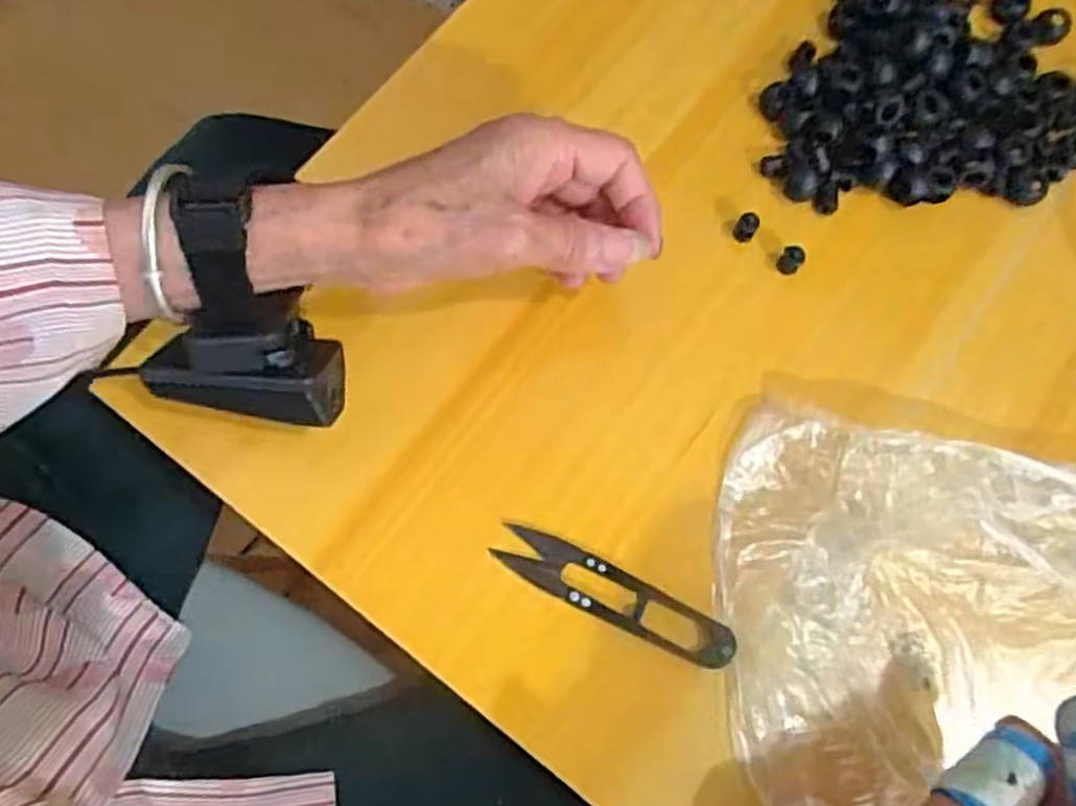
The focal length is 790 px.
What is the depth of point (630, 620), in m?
0.319
